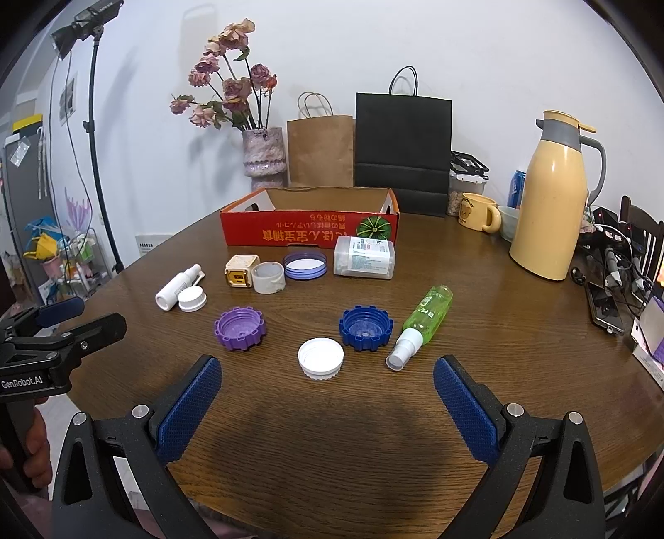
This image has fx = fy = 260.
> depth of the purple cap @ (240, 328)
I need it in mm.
about 259 mm
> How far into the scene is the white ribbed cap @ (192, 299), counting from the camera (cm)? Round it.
about 30 cm
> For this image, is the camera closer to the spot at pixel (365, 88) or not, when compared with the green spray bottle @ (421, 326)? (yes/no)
no
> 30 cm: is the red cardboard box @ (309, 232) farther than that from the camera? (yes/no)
yes
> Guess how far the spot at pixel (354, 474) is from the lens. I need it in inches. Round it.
about 5 in
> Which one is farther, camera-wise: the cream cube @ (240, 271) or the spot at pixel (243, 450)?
the cream cube @ (240, 271)
